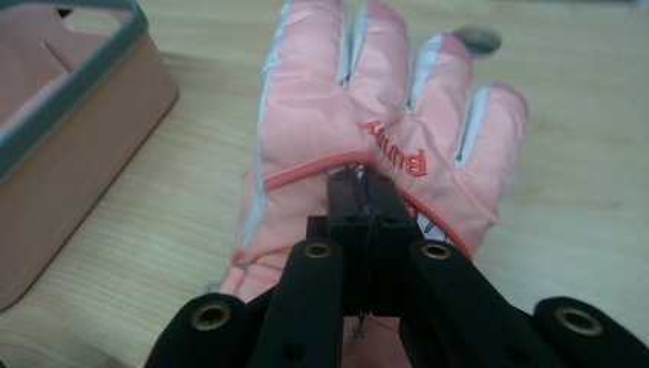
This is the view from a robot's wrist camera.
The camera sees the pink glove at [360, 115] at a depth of 5.0 in.
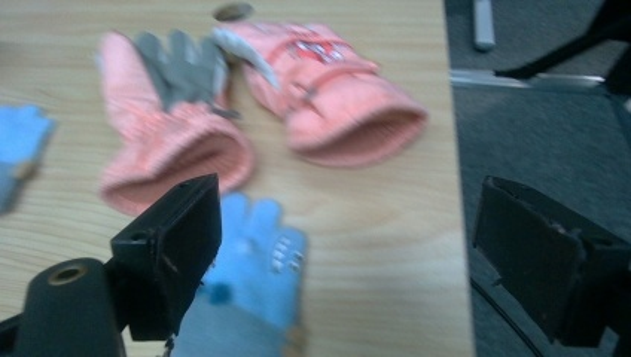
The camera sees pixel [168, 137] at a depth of 8.1 in.
